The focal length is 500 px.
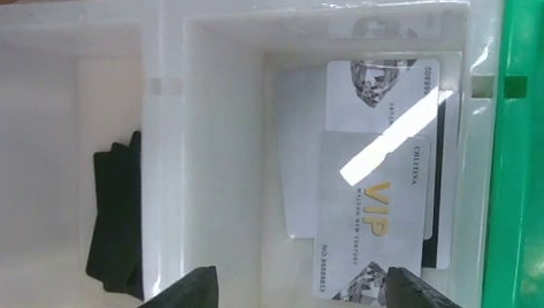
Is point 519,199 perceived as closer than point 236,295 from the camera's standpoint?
Yes

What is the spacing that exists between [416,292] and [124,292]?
224mm

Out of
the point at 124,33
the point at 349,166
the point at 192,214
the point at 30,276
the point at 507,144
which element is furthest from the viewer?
the point at 30,276

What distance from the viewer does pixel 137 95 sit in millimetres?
290

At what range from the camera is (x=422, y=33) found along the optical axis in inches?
7.61

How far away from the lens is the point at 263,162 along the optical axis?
0.860 feet

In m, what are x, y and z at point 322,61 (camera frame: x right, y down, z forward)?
(0.025, -0.045, 0.247)

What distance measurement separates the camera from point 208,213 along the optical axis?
20.7 cm

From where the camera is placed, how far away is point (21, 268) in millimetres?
269

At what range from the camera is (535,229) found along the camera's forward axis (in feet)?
0.71

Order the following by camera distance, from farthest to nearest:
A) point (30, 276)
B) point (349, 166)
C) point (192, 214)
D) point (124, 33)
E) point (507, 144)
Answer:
point (30, 276) → point (349, 166) → point (124, 33) → point (192, 214) → point (507, 144)

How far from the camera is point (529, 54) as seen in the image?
15.0cm

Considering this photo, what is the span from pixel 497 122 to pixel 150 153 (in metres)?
0.13

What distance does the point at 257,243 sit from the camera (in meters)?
0.26

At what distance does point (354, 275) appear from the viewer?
0.25 m

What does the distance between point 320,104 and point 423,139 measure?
0.176 ft

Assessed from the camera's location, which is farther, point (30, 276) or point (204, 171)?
point (30, 276)

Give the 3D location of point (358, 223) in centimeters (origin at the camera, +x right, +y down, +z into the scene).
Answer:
(4.3, 3.5, 24.4)

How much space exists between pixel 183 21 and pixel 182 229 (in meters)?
0.08

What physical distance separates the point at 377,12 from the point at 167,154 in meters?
0.09

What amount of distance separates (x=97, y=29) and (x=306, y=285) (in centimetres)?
15.7

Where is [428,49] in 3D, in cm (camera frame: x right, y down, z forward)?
(7.0, -4.6, 22.2)

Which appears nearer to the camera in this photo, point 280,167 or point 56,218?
point 280,167
